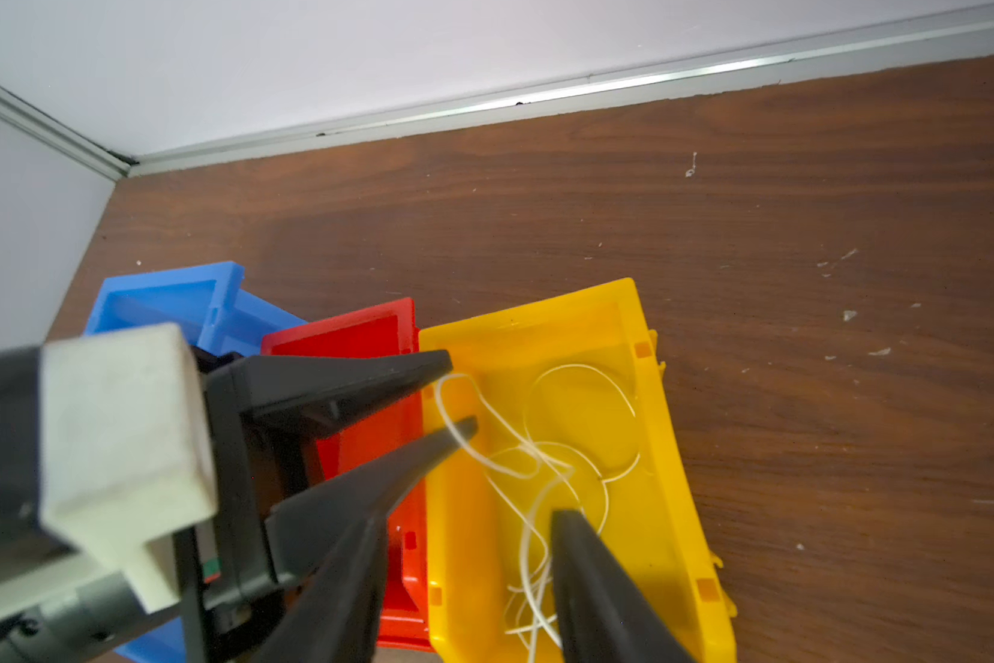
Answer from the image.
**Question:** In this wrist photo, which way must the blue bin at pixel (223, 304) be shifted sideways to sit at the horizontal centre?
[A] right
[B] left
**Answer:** [A]

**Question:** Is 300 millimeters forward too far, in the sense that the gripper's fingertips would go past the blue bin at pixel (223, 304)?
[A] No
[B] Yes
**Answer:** [B]

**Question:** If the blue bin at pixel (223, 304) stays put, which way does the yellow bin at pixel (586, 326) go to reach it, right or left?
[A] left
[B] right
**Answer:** [A]

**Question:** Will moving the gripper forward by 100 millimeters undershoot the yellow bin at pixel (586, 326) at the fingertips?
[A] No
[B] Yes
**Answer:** [B]

